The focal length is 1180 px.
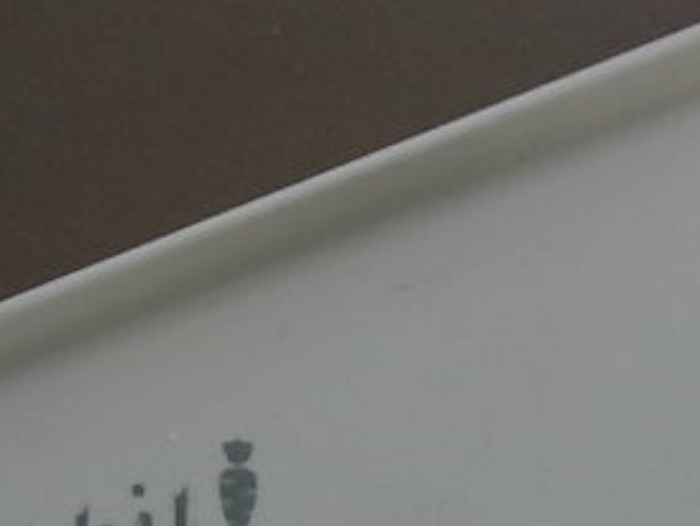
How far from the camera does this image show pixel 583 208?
0.214m

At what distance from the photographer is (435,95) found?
21.8cm

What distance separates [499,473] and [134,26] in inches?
4.16

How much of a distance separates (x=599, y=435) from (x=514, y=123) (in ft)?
0.190

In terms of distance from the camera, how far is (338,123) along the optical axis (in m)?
0.219

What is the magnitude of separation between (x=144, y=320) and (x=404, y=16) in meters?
0.073

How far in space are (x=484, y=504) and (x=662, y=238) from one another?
58mm

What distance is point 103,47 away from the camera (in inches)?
8.77

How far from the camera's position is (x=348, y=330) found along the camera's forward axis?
21.5 centimetres

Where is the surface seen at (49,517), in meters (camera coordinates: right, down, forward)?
(-0.055, 0.047, 0.216)

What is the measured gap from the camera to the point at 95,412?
217mm

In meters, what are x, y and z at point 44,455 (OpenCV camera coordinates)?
(-0.056, 0.035, 0.217)

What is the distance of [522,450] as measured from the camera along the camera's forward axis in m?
0.211

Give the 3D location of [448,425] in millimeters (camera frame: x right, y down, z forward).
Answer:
(18, 29, 213)

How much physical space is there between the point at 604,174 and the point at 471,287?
31 millimetres

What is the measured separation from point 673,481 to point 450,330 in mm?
49

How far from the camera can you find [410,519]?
21.2 centimetres

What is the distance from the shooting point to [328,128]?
0.219 meters
